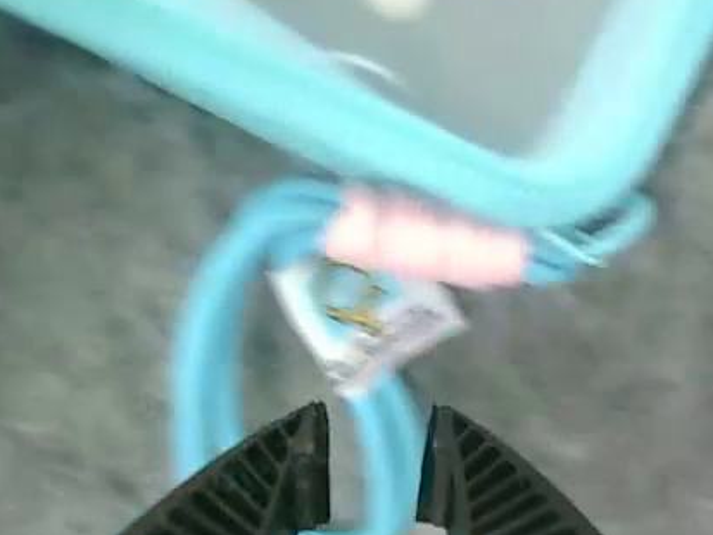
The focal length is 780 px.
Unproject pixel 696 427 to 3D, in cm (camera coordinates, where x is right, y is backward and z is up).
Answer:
(7.4, -16.4, -3.5)

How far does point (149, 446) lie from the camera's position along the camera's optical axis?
16.4 centimetres

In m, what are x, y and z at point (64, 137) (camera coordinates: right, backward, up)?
(-0.055, -0.152, 0.024)

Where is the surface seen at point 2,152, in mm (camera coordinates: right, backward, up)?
(-67, -153, 21)

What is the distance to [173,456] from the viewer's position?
0.165m

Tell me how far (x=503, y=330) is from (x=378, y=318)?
0.026 metres

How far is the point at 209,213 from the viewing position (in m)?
0.155

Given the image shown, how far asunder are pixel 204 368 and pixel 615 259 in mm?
86

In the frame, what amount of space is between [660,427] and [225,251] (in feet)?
0.326

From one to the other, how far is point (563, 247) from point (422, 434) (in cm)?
5.0

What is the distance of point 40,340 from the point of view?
0.525 ft

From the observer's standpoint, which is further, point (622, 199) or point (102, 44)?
point (622, 199)

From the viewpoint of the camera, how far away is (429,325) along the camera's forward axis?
159 mm

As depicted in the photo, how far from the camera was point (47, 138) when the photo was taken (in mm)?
152

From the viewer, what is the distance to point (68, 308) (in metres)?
0.159

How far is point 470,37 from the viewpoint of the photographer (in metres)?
0.149

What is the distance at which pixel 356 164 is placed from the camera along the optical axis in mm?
137

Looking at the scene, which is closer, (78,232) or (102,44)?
(102,44)

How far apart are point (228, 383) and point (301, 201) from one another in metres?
0.041

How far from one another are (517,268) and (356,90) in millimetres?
43

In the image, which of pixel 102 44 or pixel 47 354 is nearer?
pixel 102 44
